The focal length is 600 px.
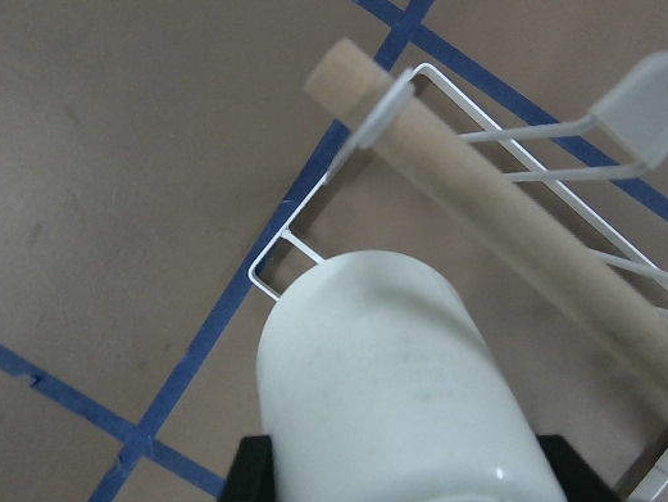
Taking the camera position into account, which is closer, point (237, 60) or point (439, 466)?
point (439, 466)

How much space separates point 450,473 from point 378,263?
0.071 metres

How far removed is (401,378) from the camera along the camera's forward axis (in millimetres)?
138

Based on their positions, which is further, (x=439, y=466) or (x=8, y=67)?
(x=8, y=67)

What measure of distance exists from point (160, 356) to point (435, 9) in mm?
212

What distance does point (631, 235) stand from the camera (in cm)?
29.4

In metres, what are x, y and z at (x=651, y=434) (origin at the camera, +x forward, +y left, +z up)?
(0.299, -0.163, -0.094)

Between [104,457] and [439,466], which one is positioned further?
[104,457]

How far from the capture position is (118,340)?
0.287 meters

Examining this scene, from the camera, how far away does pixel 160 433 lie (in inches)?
11.44

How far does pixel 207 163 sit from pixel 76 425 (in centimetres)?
13.9

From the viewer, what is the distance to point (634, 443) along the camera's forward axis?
0.981 feet

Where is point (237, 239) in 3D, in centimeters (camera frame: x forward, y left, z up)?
(28.7, 4.6, 0.6)

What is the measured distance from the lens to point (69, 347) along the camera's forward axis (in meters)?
0.287

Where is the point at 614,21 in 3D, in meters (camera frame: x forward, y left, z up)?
(0.289, -0.139, 0.114)

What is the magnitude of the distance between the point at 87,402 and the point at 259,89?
0.169m

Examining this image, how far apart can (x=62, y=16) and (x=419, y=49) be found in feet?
0.548

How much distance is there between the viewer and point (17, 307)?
0.934 ft

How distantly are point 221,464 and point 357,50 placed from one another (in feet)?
0.688

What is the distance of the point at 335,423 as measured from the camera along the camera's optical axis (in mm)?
134

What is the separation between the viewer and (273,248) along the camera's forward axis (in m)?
0.287
